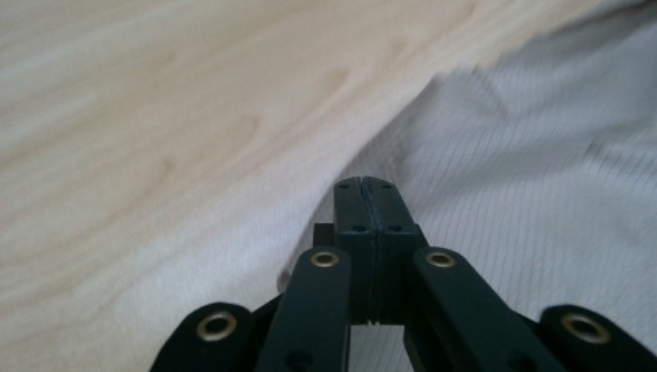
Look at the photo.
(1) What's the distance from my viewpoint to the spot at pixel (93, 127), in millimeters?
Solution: Somewhere near 161 mm.
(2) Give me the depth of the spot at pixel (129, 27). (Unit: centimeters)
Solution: Somewhere near 19.1 cm.
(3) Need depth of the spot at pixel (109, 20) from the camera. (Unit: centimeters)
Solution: It's 19.4 cm away.
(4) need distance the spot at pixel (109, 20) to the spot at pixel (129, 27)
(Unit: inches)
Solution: I'd say 0.6 in.
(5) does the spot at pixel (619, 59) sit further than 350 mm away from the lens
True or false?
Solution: False.
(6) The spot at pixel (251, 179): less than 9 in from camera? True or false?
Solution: True.
